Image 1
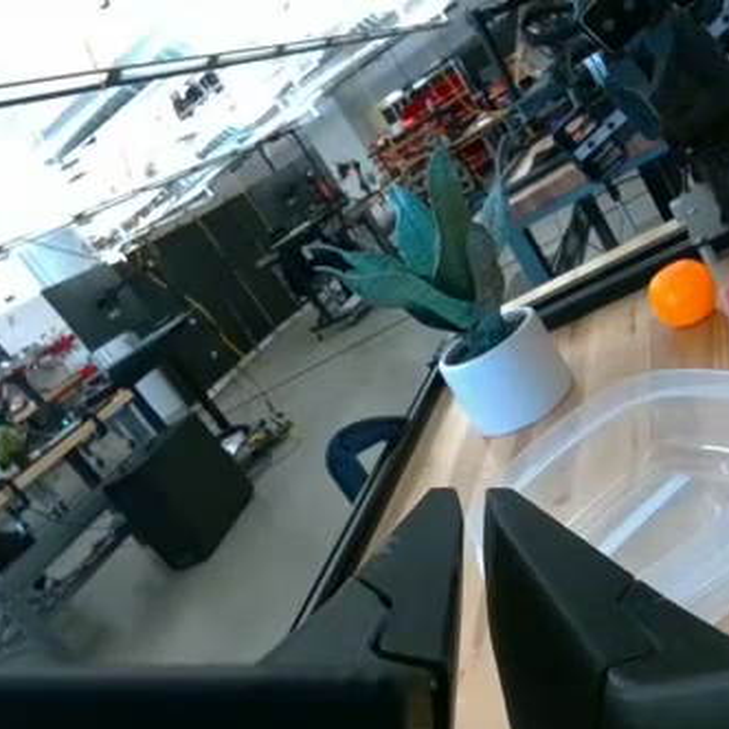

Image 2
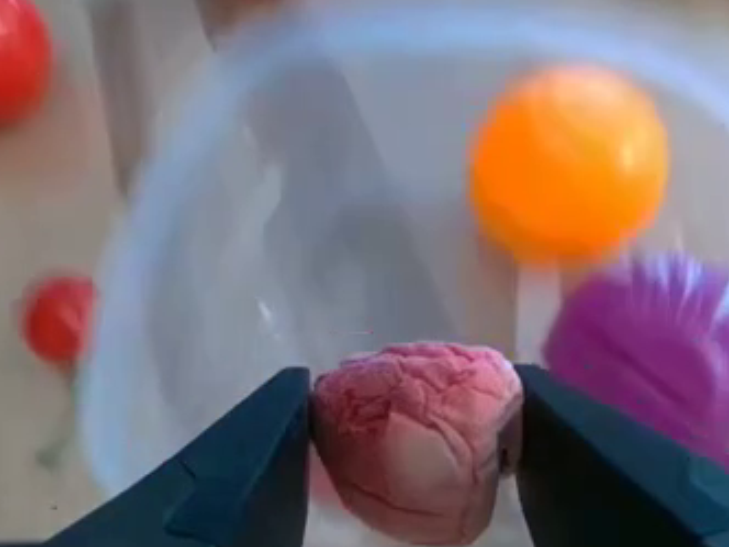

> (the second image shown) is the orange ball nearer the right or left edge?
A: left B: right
B
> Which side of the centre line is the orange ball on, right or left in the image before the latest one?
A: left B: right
B
